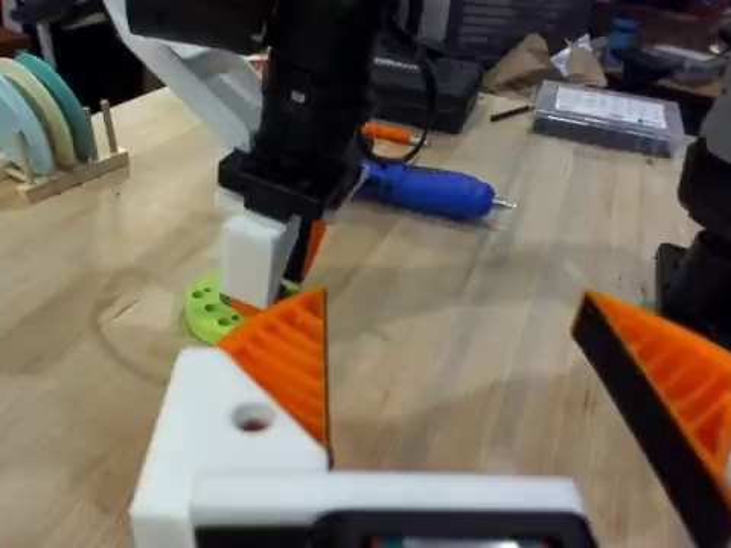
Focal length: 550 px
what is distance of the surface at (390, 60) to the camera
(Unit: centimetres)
86.5 cm
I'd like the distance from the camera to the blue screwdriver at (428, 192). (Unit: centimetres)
56.9 cm
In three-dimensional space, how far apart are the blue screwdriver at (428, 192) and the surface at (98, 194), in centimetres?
34.1 cm
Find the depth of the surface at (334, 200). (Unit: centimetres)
31.8 cm
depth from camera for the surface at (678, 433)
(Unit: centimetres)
12.8 cm
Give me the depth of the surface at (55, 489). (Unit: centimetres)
29.5 cm
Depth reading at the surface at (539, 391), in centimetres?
40.4 cm
